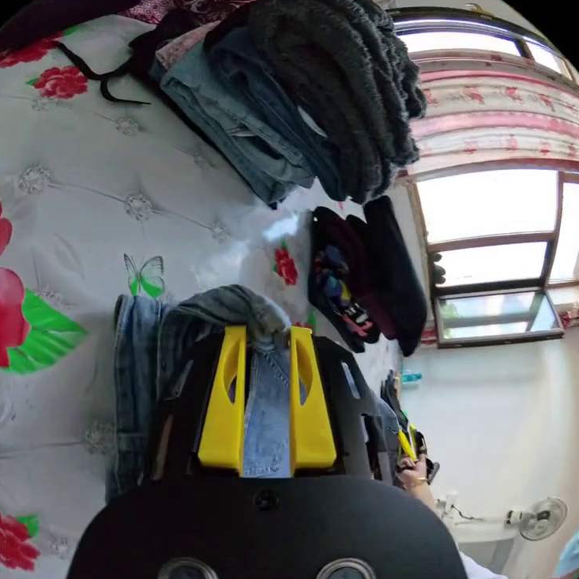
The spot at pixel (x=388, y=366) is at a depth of 135 cm.
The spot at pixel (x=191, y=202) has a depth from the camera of 25 cm.
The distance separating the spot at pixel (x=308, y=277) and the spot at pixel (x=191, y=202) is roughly 30 cm.
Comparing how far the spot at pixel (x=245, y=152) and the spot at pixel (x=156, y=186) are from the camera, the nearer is the spot at pixel (x=156, y=186).
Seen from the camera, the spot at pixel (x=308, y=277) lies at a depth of 49 cm.
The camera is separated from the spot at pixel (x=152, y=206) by 20 cm.
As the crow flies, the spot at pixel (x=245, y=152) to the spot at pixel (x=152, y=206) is 16 cm.
